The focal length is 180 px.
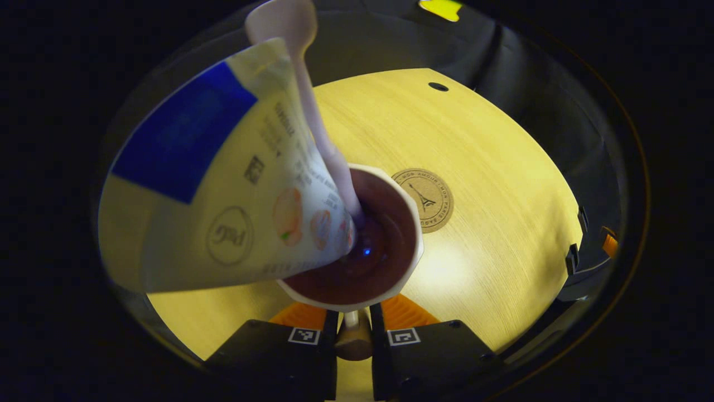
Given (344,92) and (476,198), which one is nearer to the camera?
(476,198)

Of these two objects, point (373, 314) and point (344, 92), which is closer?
point (373, 314)

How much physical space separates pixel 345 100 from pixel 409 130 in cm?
13.9

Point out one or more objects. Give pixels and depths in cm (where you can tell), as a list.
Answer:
- pale pink plastic toothbrush (312, 111)
- printed tower (427, 198): 21.7 cm
- light wooden desktop (502, 167): 23.7 cm
- white-and-blue squeezable toothpaste tube (223, 184)

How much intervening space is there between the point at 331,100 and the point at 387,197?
293 millimetres

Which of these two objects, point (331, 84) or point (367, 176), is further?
point (331, 84)

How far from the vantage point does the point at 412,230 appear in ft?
0.28

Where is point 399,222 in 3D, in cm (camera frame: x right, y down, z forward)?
(2.5, 1.1, 10.1)

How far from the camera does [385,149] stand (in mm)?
243

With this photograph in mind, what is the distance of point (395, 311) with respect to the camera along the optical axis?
0.09m

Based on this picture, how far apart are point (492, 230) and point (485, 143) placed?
18.8cm

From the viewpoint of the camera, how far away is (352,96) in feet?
0.94

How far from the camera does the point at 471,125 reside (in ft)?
0.88

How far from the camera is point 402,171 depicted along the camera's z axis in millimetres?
231

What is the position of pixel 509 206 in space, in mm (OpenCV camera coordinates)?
(249, 1, 212)

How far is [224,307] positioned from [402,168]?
344 millimetres

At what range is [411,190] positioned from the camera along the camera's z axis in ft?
0.72

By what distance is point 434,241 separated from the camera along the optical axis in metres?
0.20
